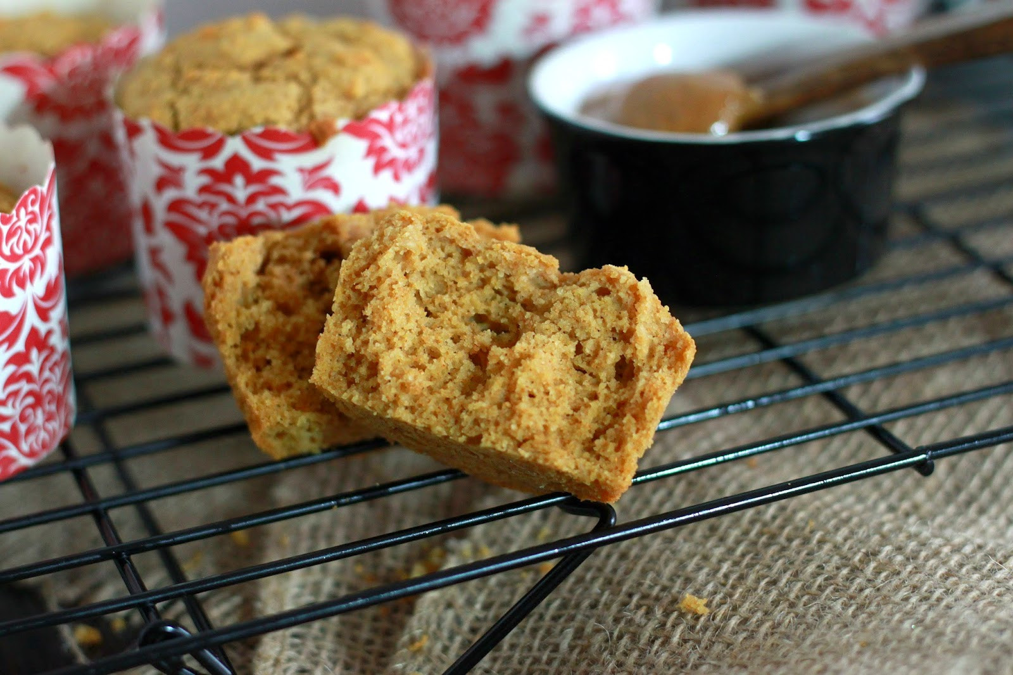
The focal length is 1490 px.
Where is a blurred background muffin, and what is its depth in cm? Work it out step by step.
Position in the image: (264, 143)
Endpoints: (134, 237), (410, 43)
Apparent size = √((410 - 134)² + (237 - 43)²) = 337 px
True size ≈ 7.0 cm
Distance = focal length · true size / apparent size = 1490 · 7.0 / 337 = 30.9 cm
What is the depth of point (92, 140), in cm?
35.7
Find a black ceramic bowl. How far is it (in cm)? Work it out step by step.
Position in the image: (729, 177)
Endpoints: (535, 101), (891, 205)
Apparent size = √((891 - 535)² + (205 - 101)²) = 371 px
True size ≈ 8.1 cm
Distance = focal length · true size / apparent size = 1490 · 8.1 / 371 = 32.5 cm
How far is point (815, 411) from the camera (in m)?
0.326
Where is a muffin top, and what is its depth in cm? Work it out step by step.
Position in the image: (271, 74)
Endpoints: (116, 92), (423, 62)
Apparent size = √((423 - 116)² + (92 - 62)²) = 308 px
True size ≈ 6.5 cm
Distance = focal length · true size / apparent size = 1490 · 6.5 / 308 = 31.4 cm
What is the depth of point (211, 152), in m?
0.299
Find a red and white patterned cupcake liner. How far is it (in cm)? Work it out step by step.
Position in the image: (261, 195)
Endpoints: (136, 252), (434, 116)
Apparent size = √((434 - 136)² + (252 - 116)²) = 328 px
True size ≈ 6.7 cm
Distance = focal length · true size / apparent size = 1490 · 6.7 / 328 = 30.4 cm
